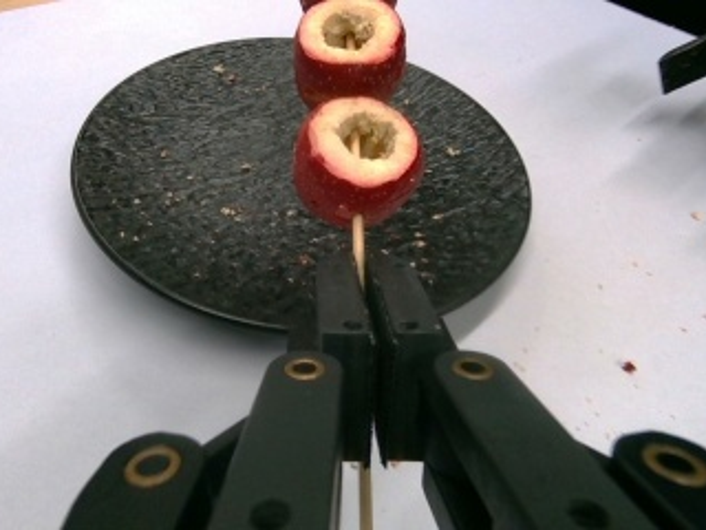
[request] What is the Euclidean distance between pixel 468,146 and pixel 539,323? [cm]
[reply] roughly 9.8 centimeters
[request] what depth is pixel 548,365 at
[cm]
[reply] roughly 19.4 centimeters
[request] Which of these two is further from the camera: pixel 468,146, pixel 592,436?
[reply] pixel 468,146
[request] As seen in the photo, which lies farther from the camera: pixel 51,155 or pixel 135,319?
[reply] pixel 51,155
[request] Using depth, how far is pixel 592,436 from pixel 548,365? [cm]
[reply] roughly 2.9 centimeters
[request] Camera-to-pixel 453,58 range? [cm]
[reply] roughly 35.3 centimeters
